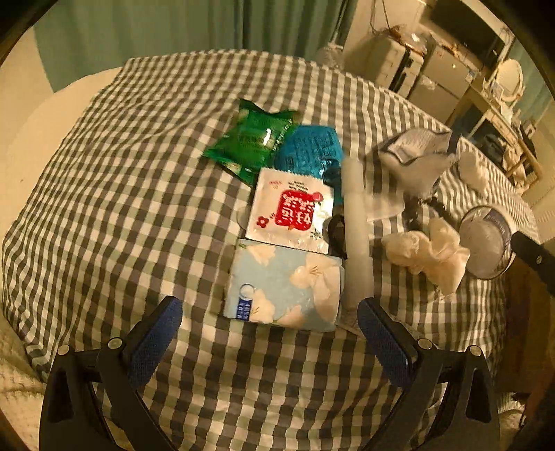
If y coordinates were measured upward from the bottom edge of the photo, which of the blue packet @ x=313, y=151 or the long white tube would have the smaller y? The long white tube
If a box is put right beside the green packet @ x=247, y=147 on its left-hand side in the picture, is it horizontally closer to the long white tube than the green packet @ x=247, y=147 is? No
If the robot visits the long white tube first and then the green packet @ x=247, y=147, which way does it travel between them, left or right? Left
